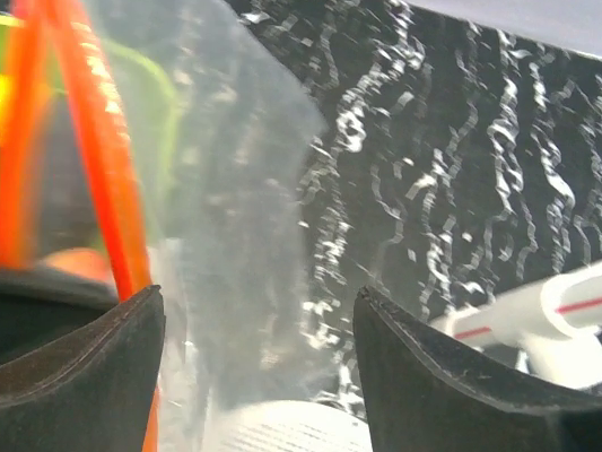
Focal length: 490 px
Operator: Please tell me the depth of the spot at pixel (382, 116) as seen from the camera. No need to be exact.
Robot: 499 millimeters
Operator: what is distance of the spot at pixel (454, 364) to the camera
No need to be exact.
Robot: 89 millimeters
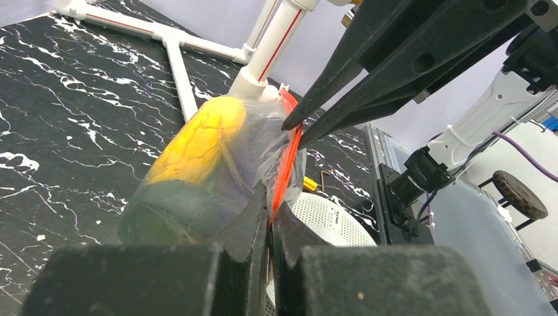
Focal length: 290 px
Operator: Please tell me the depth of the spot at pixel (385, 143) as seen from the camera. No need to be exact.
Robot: 849 millimeters
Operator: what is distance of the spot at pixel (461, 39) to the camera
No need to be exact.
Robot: 120 millimeters
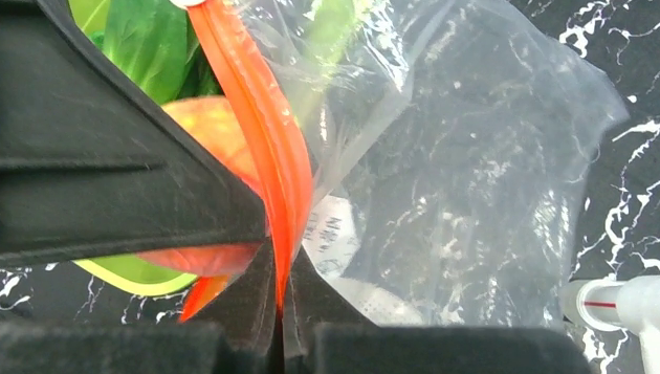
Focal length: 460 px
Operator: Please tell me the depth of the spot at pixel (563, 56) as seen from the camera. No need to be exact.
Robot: 407 millimeters
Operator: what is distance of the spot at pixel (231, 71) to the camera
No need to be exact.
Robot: 117 millimeters
